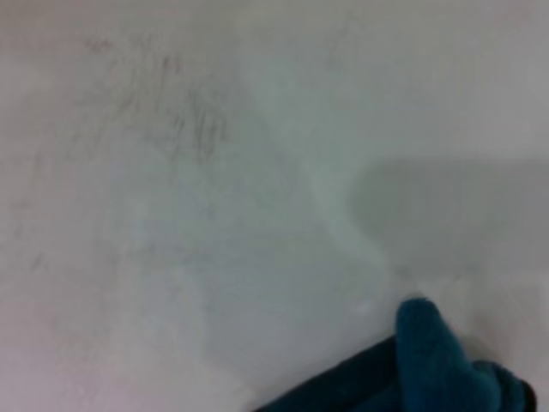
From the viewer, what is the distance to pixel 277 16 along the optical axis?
9.42 inches

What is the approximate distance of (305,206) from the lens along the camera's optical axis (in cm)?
22.5

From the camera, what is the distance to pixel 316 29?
0.790ft

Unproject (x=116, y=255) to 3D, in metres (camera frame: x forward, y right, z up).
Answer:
(0.210, -0.066, -0.019)

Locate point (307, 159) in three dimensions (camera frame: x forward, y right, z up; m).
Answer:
(0.229, 0.012, 0.021)

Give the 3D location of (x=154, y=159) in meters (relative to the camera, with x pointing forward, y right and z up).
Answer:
(0.220, -0.053, 0.020)

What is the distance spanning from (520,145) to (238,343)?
15.8 centimetres

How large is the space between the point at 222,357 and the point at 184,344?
0.016 metres

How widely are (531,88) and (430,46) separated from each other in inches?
2.09

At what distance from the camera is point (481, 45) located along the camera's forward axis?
25.1 centimetres

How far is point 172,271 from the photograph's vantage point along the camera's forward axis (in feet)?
0.696

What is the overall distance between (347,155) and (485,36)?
93 millimetres

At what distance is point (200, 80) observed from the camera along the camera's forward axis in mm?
229

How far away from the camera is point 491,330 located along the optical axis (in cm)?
22.6

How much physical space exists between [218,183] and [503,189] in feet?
0.425

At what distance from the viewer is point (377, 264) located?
0.224 meters

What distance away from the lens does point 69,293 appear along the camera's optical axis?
20.5cm

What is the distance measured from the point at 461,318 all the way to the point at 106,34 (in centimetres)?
19.6
